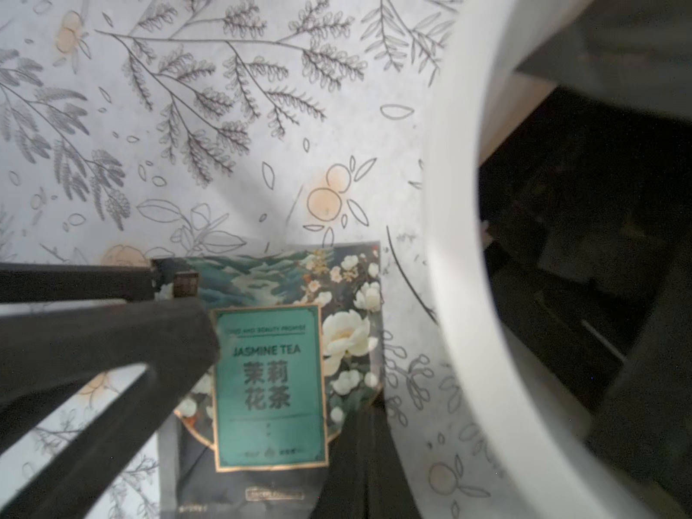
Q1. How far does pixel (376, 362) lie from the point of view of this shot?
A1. It's 9.6 cm away.

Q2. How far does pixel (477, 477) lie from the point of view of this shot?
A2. It's 8.9 cm away.

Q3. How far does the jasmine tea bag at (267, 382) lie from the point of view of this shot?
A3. It's 9.9 cm away.

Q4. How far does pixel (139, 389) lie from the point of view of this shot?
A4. It's 6.8 cm away.

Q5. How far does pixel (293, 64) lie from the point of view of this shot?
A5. It's 10.9 cm away.

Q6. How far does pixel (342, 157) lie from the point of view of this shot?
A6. It's 10.3 cm away.

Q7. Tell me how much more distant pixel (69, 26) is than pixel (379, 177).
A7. 3.5 cm behind.

